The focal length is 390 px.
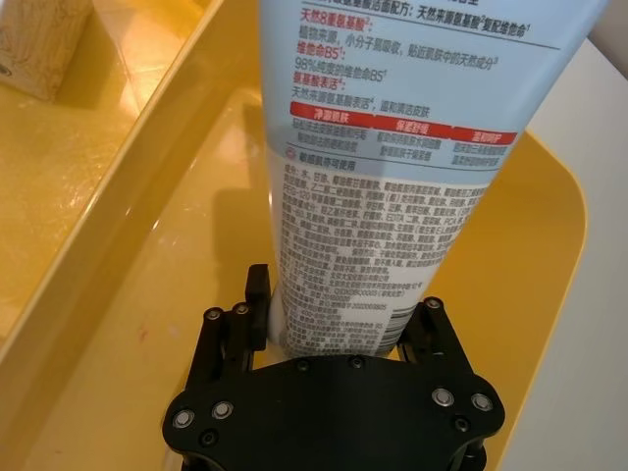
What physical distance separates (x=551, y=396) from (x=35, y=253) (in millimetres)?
418

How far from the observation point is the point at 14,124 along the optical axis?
0.648 feet

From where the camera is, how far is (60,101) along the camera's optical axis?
0.671ft

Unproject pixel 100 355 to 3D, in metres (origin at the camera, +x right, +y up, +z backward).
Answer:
(-0.120, -0.068, -0.214)

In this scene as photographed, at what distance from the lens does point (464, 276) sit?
24.9 cm

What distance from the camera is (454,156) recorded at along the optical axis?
79 mm

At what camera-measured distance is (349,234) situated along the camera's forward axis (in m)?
0.092

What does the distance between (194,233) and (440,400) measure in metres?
0.166

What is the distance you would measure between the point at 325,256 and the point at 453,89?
0.158 feet

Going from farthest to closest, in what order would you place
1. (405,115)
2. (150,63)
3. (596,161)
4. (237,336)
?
1. (596,161)
2. (150,63)
3. (237,336)
4. (405,115)

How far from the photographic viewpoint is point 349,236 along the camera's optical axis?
93 mm

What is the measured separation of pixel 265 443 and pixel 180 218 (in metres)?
0.153

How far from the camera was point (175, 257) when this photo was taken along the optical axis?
22.3cm

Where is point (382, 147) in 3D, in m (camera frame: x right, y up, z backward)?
(0.013, 0.018, -0.078)

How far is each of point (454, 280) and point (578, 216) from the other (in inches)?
3.22

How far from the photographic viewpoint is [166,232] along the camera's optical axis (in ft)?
0.719

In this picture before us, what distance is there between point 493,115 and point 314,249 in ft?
0.162

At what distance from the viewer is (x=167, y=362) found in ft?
0.738

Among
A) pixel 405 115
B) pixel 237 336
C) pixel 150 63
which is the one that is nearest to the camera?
pixel 405 115

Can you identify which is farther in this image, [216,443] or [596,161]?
[596,161]

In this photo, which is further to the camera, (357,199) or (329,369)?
(329,369)

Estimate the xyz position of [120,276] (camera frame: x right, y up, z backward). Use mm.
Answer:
(-107, -23, -210)

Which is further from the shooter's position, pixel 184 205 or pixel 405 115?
pixel 184 205
